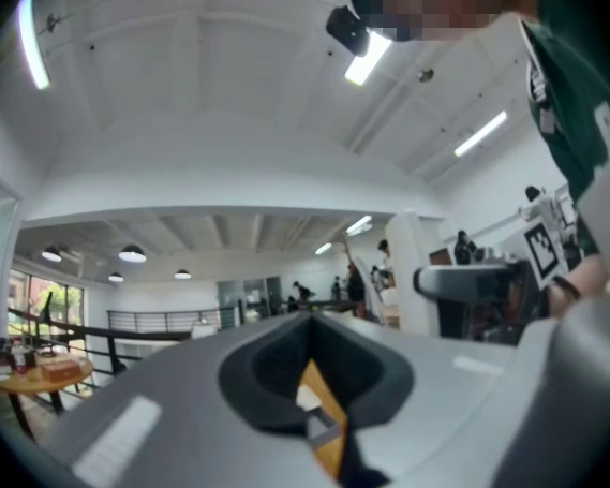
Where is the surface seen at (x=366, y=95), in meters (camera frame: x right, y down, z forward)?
(0.958, -2.330, 1.857)

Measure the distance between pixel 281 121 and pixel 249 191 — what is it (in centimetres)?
152.3

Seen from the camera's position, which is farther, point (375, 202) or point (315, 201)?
point (375, 202)

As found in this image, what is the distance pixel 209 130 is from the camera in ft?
5.899

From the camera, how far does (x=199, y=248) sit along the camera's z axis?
622.5 centimetres

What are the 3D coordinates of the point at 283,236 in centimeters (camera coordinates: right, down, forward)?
(-90.0, -31.1, 670.2)

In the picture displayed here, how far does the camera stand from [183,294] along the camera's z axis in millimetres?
5522

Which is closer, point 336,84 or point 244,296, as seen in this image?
point 336,84

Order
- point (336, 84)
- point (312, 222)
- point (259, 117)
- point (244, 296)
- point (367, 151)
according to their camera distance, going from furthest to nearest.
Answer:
point (244, 296) → point (312, 222) → point (367, 151) → point (259, 117) → point (336, 84)

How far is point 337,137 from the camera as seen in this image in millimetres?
2614

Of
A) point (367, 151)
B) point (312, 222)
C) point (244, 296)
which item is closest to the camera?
point (367, 151)

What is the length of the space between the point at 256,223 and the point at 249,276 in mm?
2659

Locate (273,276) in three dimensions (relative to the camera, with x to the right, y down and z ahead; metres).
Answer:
(-1.362, 1.419, 6.970)

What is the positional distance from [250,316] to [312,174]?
6.215m

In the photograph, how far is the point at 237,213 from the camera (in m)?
1.775

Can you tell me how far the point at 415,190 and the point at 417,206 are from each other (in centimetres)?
52.0

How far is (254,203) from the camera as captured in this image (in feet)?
5.605

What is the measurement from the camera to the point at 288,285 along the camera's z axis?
6902mm

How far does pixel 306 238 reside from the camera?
22.918ft

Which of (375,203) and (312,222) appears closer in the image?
(375,203)

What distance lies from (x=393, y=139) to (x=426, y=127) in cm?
74.1

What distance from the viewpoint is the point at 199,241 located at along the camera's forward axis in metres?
5.900

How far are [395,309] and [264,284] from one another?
19.098ft
